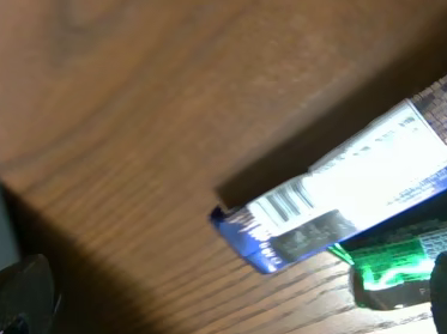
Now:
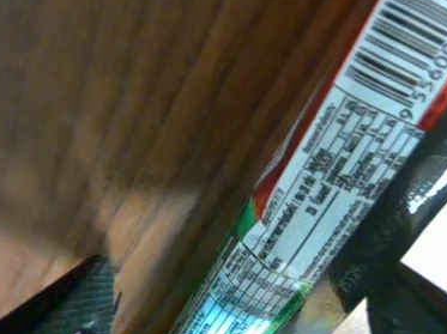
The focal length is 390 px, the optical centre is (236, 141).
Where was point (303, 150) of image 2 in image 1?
out of view
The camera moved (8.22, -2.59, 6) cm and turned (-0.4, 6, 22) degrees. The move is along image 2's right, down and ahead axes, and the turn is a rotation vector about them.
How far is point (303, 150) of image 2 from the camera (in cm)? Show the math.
Match in image 1: out of view, so can't triangulate
Depth ≈ 6.0 cm
